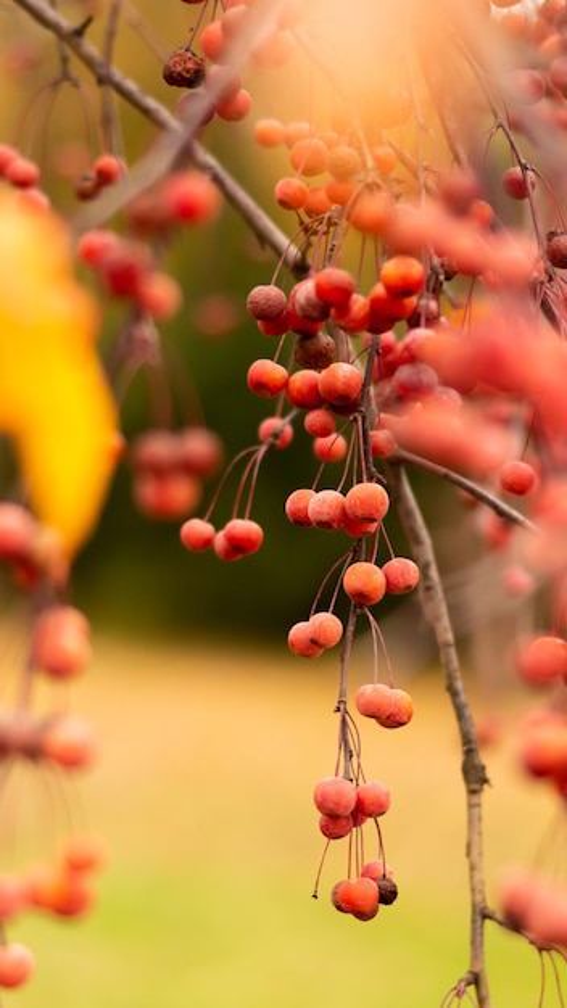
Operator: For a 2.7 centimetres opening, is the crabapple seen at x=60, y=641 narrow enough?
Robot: yes
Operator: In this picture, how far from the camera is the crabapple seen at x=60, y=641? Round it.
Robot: 35 centimetres
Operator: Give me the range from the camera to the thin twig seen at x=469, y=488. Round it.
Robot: 52 centimetres
